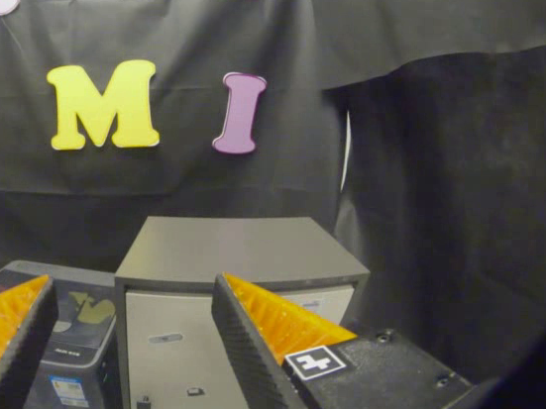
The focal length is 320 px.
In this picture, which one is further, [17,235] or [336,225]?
[336,225]

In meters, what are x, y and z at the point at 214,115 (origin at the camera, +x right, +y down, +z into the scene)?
(-0.080, -0.145, 0.434)

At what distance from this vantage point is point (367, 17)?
45.7 cm

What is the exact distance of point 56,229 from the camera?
40.2 centimetres

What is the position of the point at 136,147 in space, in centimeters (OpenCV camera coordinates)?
(-18.7, -9.1, 40.5)

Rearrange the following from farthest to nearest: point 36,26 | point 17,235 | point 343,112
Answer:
point 343,112 > point 17,235 > point 36,26

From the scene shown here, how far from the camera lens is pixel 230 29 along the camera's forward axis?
41.2 cm

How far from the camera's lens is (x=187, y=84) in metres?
0.410

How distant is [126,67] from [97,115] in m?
0.089

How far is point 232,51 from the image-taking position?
0.422 metres

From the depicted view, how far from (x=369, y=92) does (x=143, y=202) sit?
16.79 inches

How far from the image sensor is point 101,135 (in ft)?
1.247

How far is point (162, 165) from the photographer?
0.423 meters

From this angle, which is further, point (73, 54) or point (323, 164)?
point (323, 164)

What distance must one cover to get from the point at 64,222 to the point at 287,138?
1.209 ft

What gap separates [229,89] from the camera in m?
0.432

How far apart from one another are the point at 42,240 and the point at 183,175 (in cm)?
25.6

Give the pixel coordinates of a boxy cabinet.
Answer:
(187,354)
